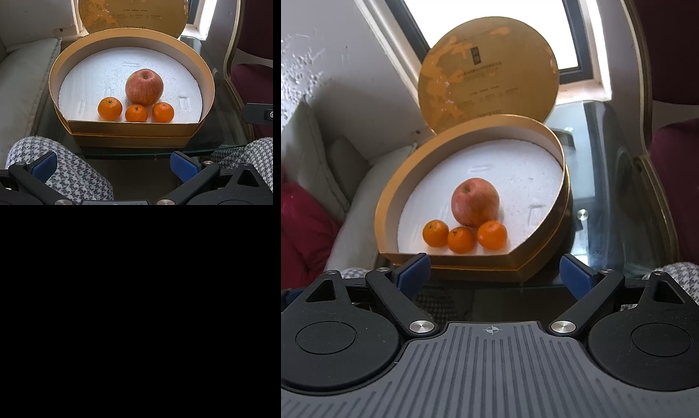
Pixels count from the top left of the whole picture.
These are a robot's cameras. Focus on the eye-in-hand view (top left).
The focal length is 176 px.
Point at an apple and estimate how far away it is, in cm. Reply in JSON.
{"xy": [143, 86], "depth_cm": 34.8}
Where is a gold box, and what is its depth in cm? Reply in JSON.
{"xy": [132, 129], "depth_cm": 29.2}
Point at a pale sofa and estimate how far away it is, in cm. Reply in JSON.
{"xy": [3, 91], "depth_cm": 41.6}
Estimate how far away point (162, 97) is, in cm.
40.5
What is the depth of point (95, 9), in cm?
48.6
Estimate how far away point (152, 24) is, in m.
0.501
